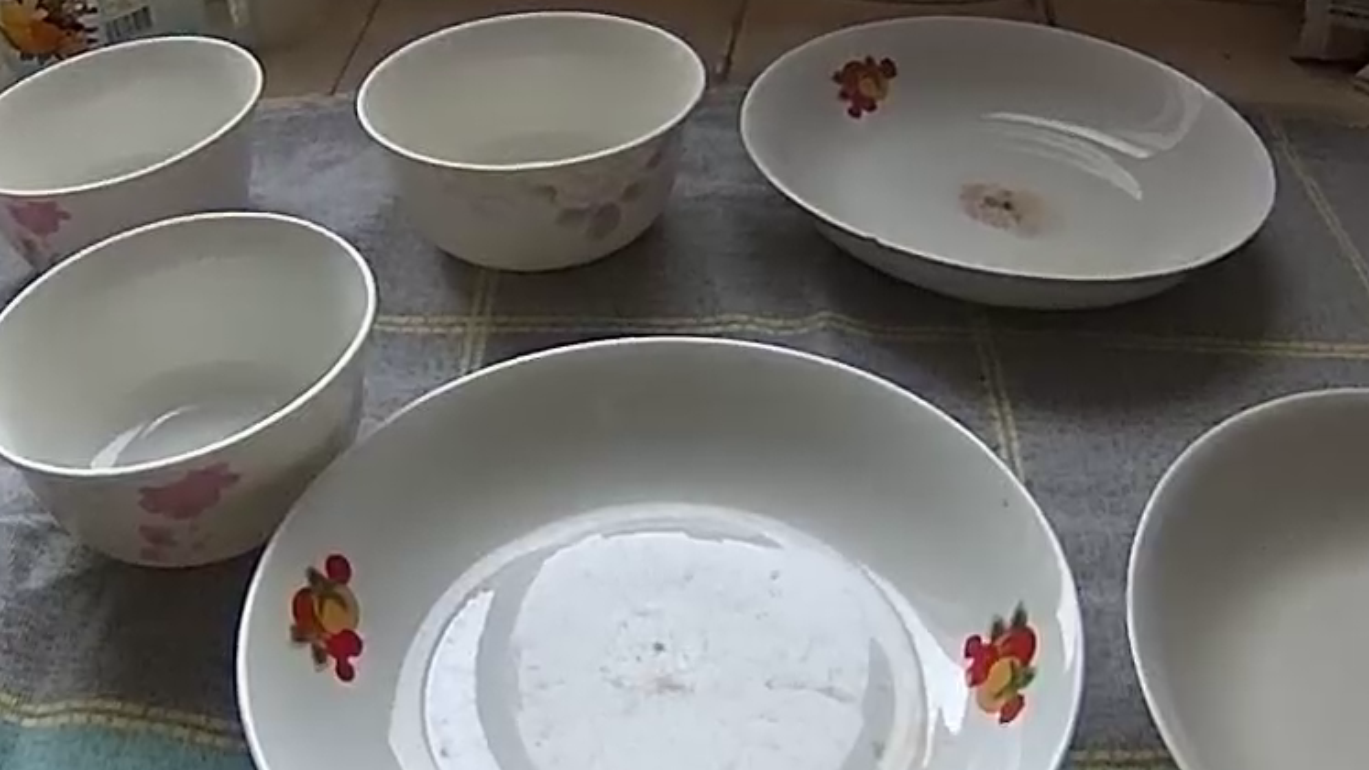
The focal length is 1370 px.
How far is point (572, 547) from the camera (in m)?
0.333
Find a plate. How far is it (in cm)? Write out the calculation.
Position in the image: (669, 660)
Edges: (237, 662), (1082, 662)
Size in the image = 1082 - 237 = 845 px
True size: about 17.6 cm
Depth = focal length * true size / size in the image = 1370 * 17.6 / 845 = 28.5 cm
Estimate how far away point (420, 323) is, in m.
0.413
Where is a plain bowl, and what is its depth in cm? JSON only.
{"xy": [171, 380], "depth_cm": 37.2}
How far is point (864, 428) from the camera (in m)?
0.330
